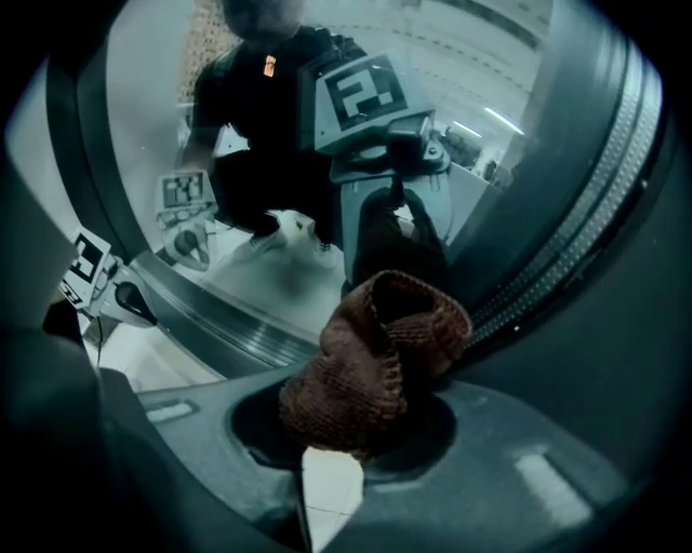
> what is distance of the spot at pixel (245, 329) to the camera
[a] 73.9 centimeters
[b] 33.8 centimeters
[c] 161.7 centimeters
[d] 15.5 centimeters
[b]
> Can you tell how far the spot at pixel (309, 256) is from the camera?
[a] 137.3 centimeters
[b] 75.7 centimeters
[b]
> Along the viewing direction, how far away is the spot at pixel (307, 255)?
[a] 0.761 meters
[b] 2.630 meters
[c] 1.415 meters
[a]
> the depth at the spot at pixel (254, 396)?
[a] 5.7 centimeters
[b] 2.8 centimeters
[a]
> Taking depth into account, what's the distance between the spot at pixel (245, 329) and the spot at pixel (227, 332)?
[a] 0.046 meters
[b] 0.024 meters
[a]
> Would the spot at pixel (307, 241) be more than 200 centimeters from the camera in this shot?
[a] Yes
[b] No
[b]
